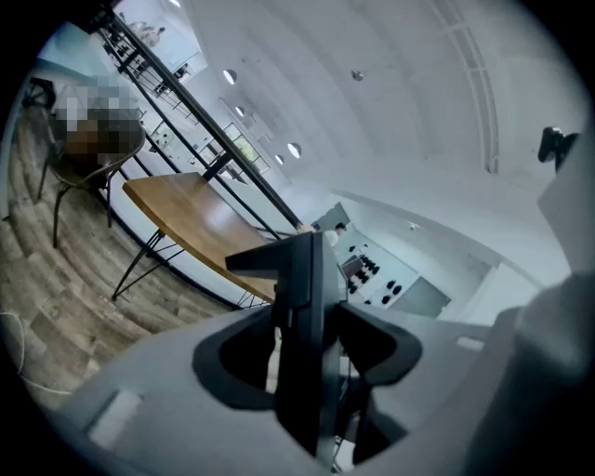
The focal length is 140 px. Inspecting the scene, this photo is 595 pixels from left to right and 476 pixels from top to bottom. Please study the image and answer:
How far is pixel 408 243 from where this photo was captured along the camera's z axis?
3.53m

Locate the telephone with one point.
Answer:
(302, 306)

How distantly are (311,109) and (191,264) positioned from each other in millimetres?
5510

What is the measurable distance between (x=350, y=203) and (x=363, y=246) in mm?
1597

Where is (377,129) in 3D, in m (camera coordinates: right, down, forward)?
(1.993, -2.795, 2.828)

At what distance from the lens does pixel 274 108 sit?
178.81 inches

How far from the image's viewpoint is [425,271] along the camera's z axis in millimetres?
2959

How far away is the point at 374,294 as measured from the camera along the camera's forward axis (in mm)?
3476

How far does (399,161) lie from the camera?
99.86 inches

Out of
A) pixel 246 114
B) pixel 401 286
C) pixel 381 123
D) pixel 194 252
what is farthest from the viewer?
pixel 246 114

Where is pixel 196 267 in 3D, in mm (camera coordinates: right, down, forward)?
(-1022, 292, 1183)

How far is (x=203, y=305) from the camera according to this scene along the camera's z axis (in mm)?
1172

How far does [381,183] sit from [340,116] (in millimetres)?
2701

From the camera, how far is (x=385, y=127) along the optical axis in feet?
8.53

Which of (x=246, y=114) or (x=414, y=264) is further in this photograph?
(x=246, y=114)

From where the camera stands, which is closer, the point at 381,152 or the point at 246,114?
the point at 381,152

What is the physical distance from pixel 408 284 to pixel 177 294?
180.99 inches

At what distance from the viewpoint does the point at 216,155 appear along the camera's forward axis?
5919 mm
